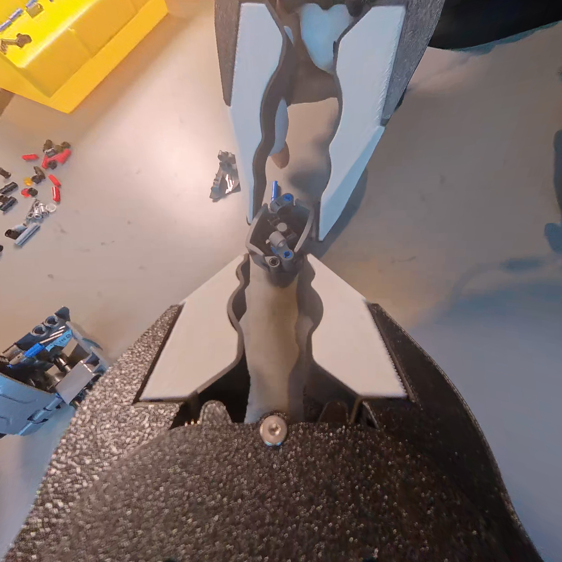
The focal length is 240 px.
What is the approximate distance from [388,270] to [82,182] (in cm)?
28.5

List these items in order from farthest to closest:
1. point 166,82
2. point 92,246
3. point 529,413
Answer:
1. point 166,82
2. point 92,246
3. point 529,413

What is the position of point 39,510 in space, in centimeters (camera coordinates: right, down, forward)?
(-4.4, 4.2, 4.3)

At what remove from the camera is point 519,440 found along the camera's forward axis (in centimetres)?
11.8

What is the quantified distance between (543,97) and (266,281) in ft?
0.823

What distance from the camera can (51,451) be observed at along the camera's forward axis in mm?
151

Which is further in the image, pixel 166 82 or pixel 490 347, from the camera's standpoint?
pixel 166 82

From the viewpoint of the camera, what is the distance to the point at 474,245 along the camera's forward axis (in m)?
0.152

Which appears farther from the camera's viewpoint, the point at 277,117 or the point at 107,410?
the point at 277,117

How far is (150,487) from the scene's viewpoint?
44mm

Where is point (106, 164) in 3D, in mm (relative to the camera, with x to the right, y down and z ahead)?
(-170, -113, 229)

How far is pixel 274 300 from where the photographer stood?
0.161 m

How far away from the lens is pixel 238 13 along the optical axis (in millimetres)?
111

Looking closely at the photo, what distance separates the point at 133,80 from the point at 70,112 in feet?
0.259

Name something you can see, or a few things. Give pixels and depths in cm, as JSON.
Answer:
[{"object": "loose blue pin", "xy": [274, 188], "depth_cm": 18.6}, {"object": "yellow bin", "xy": [76, 45], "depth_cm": 22.8}]

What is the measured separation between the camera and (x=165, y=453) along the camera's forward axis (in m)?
0.048

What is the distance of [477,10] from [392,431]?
319 mm

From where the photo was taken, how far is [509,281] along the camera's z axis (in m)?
0.142
